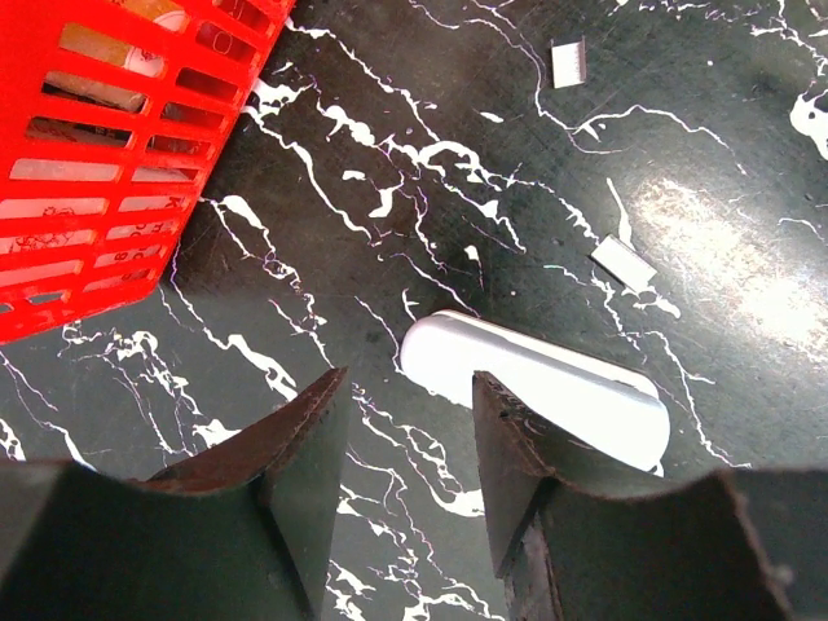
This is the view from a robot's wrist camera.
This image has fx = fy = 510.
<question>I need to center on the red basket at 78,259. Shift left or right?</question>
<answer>left</answer>
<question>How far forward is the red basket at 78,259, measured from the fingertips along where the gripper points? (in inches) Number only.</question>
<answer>2.6</answer>
